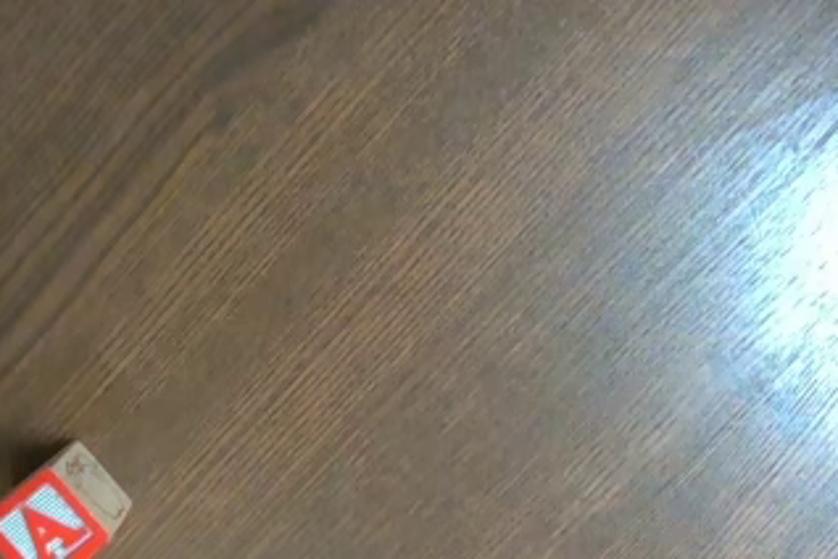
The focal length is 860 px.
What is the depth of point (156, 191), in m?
0.281
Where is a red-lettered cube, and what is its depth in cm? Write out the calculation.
Pixel: (51, 526)
Edge pixels: (26, 480), (91, 556)
Size in the image = √((91 - 26)² + (556 - 480)²) = 100 px
Real size ≈ 3.1 cm
Depth = focal length · real size / size in the image = 860 · 3.1 / 100 = 26.7 cm
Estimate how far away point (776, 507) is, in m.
0.300
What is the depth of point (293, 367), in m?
0.289
